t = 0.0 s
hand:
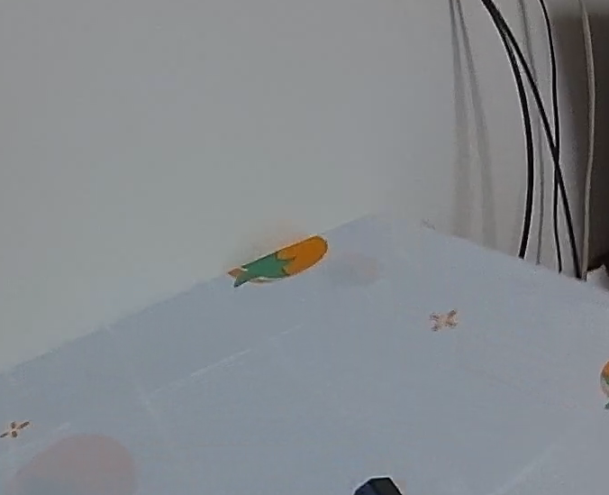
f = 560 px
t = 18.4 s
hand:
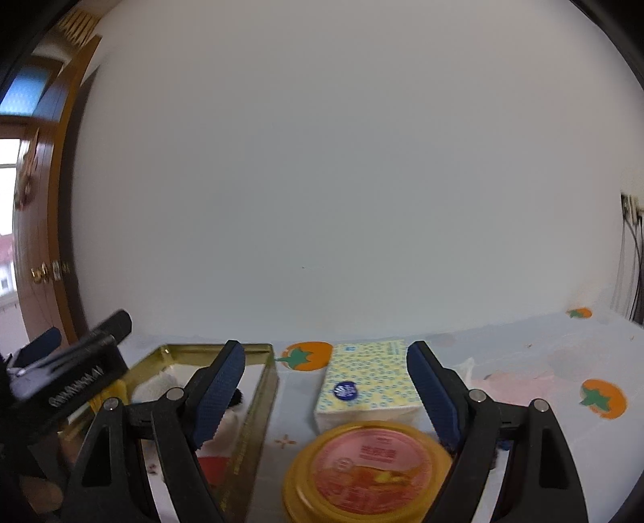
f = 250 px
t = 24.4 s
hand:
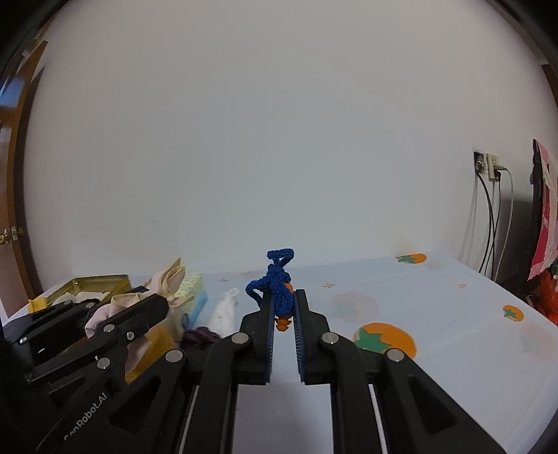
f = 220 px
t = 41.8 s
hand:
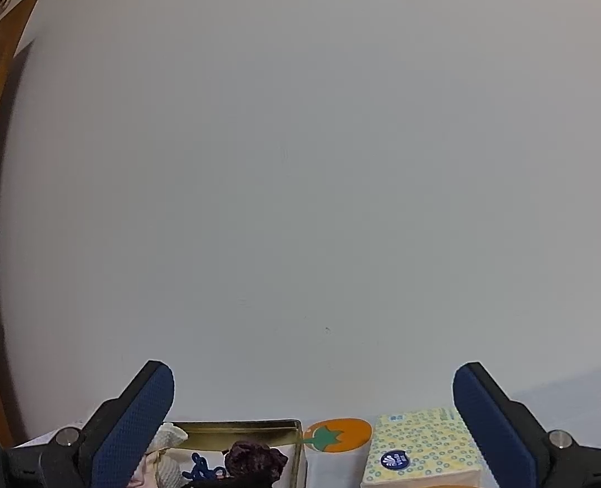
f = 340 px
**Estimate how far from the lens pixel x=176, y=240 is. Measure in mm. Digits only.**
493

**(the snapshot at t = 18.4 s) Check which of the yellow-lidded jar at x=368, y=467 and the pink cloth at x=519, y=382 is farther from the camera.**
pink cloth

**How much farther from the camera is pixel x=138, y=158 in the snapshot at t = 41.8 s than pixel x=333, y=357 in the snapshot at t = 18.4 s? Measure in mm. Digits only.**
250

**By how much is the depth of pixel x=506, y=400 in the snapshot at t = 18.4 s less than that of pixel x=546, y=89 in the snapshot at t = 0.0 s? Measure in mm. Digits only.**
464

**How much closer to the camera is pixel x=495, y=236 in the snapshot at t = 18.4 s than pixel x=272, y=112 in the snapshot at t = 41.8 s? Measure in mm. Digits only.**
121

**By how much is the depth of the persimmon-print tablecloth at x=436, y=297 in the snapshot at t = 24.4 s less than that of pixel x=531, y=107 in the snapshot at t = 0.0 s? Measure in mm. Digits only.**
349

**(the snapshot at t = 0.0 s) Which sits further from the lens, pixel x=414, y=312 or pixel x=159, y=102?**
pixel x=159, y=102

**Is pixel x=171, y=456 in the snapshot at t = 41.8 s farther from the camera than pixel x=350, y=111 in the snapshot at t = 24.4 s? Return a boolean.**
false

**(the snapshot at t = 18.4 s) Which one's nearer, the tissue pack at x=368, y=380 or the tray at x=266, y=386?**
tissue pack

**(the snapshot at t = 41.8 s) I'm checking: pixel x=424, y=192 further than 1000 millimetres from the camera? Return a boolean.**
false

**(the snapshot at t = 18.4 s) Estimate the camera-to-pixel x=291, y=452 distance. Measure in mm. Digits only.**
186

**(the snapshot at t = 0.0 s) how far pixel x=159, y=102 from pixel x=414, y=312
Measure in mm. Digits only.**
239

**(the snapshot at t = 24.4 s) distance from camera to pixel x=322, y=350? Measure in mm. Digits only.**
75

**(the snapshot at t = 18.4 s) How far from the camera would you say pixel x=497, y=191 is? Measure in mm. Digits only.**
331

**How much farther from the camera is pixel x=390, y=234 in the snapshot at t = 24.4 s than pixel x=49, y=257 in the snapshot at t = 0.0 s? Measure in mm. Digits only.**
85

